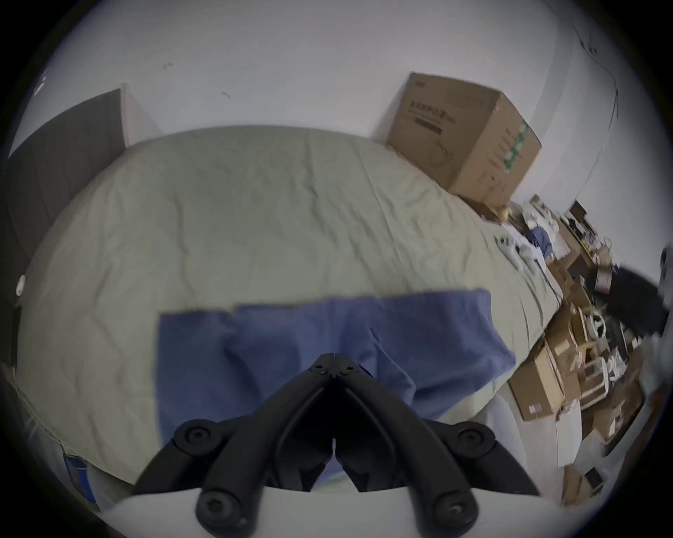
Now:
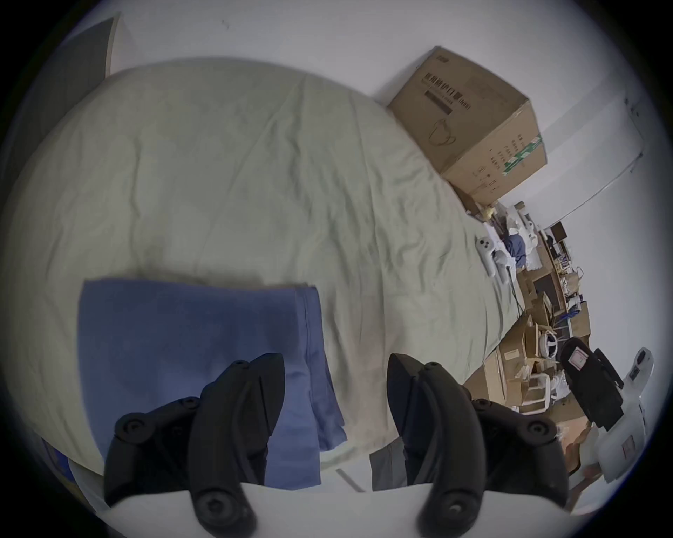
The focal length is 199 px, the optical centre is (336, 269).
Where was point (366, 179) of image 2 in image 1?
[379, 208]
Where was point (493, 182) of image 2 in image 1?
[498, 183]
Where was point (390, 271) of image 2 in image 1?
[415, 278]
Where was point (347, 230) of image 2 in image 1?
[370, 251]
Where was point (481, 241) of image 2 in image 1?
[501, 240]
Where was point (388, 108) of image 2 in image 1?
[387, 144]
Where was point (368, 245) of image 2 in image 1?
[391, 259]
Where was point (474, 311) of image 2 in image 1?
[508, 304]
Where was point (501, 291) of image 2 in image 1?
[533, 282]
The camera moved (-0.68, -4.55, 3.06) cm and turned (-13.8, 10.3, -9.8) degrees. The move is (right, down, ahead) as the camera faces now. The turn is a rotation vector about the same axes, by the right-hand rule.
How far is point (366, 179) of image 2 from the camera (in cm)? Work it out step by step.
In image 1: (379, 208)
Lens distortion: too large to triangulate
Depth by eye ≈ 35.2 cm
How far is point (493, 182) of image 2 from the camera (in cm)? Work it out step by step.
In image 1: (498, 183)
Lens distortion: too large to triangulate
Depth by eye ≈ 68.4 cm
